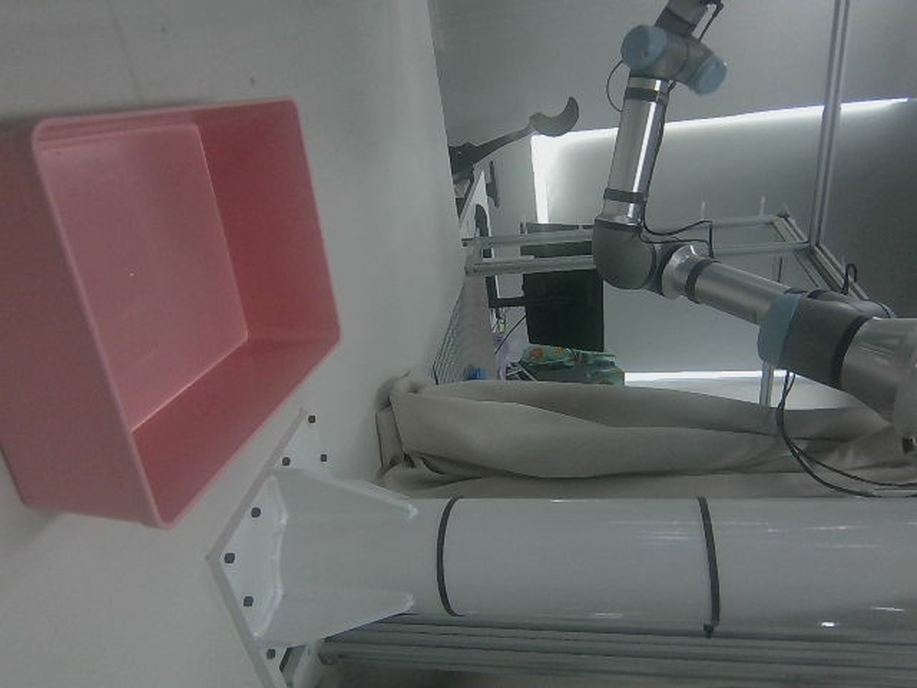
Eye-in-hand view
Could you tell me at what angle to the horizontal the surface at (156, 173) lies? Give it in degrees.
0
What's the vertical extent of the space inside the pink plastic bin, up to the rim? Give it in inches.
3.9
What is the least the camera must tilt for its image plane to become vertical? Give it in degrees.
12
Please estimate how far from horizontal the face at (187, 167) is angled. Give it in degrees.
1
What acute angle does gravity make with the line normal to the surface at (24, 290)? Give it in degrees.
85
